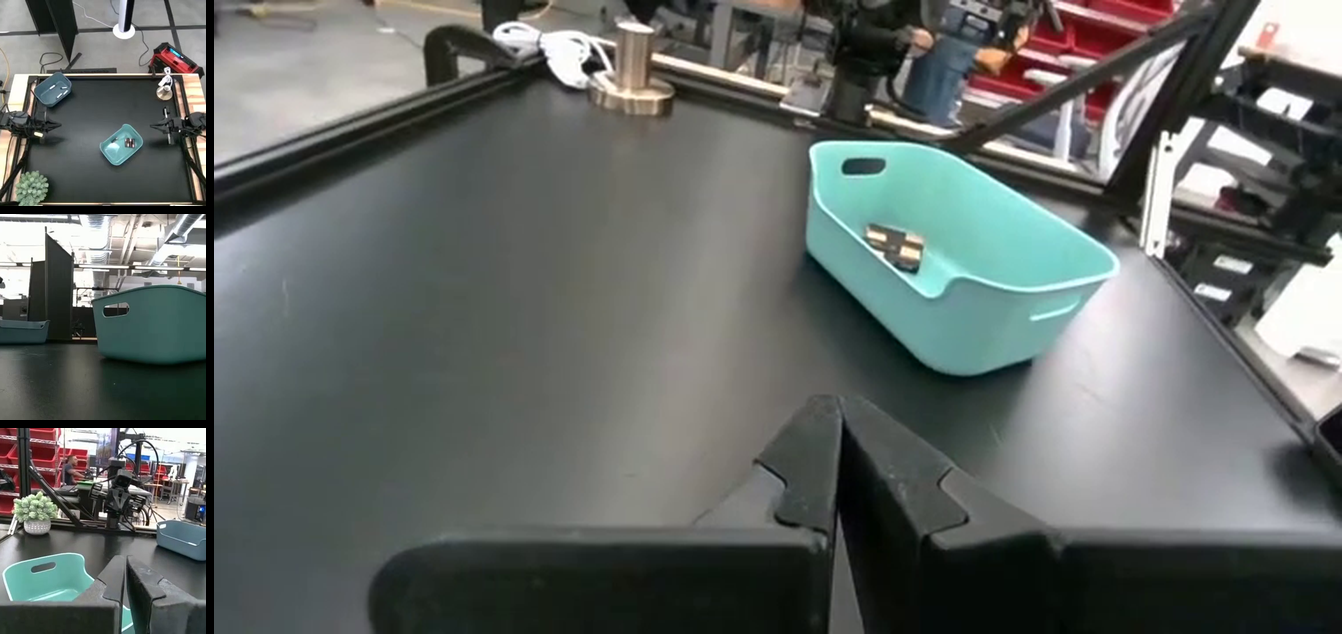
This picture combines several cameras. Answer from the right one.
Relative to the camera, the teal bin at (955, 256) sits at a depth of 21 inches.
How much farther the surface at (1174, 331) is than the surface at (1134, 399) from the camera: 4 inches.
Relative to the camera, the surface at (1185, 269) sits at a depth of 33 inches.
